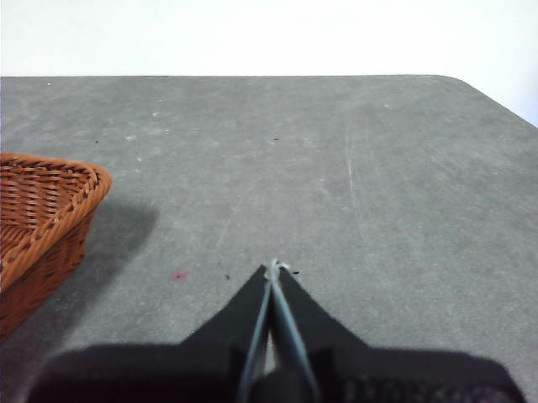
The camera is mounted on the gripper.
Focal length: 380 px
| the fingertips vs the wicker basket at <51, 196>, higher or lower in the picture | lower |
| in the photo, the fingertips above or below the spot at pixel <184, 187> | below |
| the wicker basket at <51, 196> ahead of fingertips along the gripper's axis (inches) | 6 |
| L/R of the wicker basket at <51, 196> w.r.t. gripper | left |
